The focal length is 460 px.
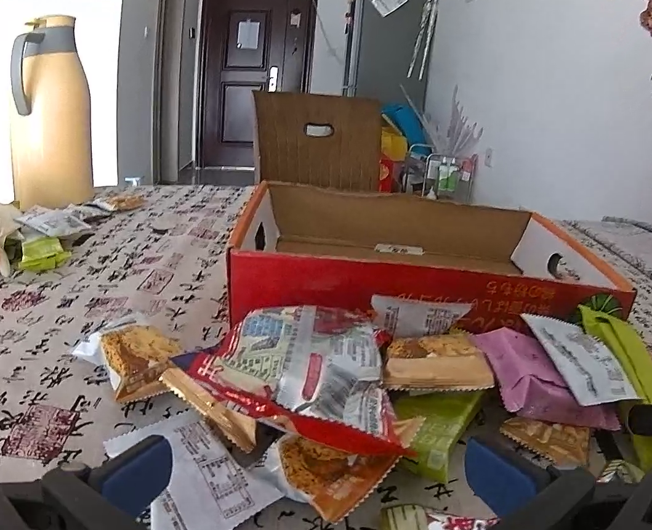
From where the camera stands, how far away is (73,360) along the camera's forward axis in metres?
0.28

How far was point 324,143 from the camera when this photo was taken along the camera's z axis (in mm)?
1286

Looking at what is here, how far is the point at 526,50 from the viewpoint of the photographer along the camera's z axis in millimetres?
1603

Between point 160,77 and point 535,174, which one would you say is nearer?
point 535,174

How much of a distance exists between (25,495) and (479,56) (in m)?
2.45

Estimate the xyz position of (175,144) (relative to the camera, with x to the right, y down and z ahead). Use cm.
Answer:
(-129.7, -107.4, 377.9)

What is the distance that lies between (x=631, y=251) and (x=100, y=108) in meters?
2.73

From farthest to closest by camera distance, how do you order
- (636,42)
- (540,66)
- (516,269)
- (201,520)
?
(540,66) > (636,42) > (516,269) > (201,520)

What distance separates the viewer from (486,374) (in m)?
0.22

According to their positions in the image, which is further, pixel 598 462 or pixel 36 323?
pixel 36 323

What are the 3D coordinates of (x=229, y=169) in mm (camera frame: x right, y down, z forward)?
(-973, -989, 4564)

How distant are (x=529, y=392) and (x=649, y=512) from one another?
6.53 inches

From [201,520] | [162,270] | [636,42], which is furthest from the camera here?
[636,42]

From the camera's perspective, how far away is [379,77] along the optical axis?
2957 millimetres

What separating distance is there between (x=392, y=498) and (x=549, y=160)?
1.57 metres

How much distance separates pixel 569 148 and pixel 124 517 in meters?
1.59

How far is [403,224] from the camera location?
52.0 centimetres

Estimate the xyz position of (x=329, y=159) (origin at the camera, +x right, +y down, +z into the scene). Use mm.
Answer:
(11, -301, 1298)

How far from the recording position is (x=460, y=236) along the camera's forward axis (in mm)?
526

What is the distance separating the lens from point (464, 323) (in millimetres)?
317

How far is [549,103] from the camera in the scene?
4.799ft

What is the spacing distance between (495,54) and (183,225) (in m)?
1.91

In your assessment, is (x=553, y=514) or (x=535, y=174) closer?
(x=553, y=514)
